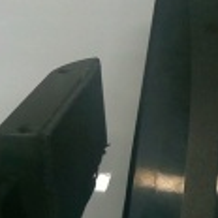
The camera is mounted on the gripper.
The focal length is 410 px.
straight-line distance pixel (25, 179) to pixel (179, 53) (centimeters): 5
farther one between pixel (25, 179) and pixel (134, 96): pixel (134, 96)
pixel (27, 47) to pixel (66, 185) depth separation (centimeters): 7
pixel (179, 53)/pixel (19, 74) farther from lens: pixel (19, 74)
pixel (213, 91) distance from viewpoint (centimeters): 10
